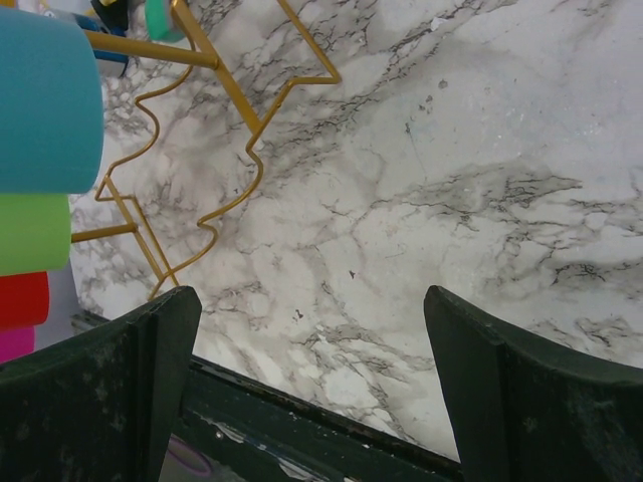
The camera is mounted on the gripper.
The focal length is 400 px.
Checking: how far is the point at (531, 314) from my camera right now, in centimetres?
24.3 centimetres
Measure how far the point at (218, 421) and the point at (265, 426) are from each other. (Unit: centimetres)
9.6 centimetres
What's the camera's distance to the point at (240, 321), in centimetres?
43.5 centimetres
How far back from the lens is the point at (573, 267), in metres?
0.225 metres
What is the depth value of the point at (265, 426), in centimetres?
44.6 centimetres
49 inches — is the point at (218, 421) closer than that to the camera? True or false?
true
